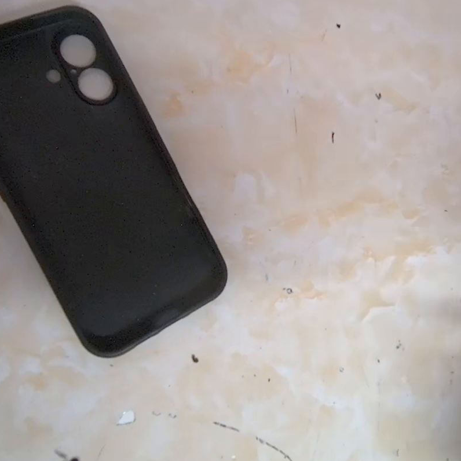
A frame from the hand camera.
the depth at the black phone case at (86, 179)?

From the lens, the black phone case at (86, 179) is about 7.4 inches away.

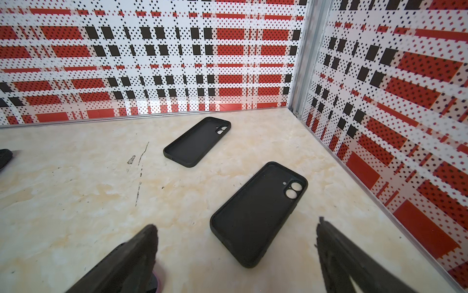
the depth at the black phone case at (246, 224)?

From the lens, the black phone case at (246, 224) is about 8.4 inches away.

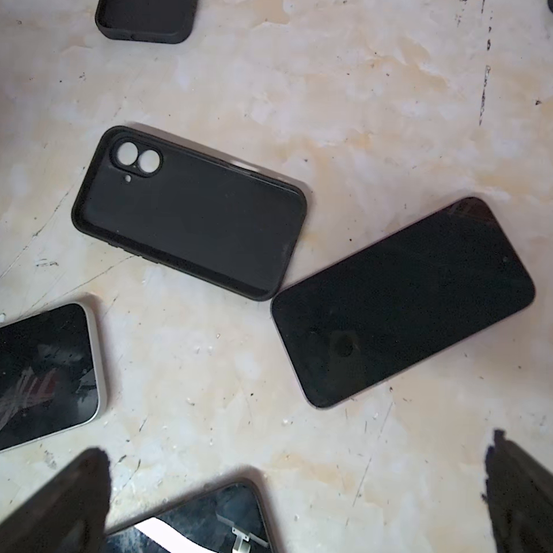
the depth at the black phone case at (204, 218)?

From the lens, the black phone case at (204, 218) is about 10.2 inches away.

